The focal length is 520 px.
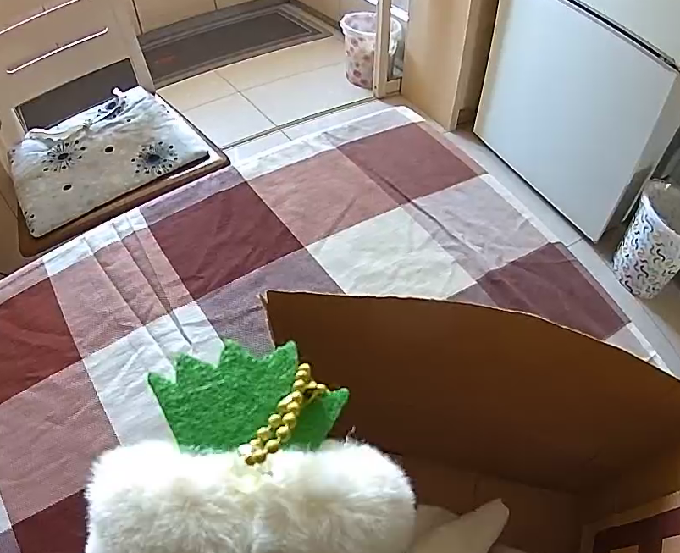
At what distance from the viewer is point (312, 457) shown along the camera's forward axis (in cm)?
8.8

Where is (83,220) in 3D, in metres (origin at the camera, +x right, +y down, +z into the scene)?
(-0.466, -0.121, 0.881)

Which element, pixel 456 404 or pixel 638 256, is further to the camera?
pixel 638 256

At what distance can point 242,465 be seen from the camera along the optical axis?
84 millimetres

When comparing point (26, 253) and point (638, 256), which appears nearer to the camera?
point (26, 253)

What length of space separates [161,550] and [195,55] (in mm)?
2328

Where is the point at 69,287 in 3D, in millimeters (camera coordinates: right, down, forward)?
(-235, 2, 415)

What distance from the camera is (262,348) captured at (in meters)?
0.387

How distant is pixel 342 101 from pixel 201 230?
5.055ft

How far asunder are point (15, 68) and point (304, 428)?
1.220m

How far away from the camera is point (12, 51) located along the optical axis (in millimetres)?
917

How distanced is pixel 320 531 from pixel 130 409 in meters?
0.313

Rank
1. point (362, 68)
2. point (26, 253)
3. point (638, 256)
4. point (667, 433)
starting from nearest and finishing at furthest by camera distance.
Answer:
point (667, 433)
point (26, 253)
point (638, 256)
point (362, 68)

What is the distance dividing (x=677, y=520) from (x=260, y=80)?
79.50 inches

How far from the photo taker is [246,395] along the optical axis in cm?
9.6

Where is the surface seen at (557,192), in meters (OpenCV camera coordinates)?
(0.686, -0.288, 1.529)

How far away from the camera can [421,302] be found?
223 millimetres

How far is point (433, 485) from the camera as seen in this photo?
324 millimetres

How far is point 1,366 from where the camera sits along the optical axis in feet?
1.191

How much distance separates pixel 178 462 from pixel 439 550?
0.236 m

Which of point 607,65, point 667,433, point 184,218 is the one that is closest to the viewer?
point 667,433

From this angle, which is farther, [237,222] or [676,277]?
[676,277]

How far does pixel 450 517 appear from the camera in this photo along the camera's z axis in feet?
0.928
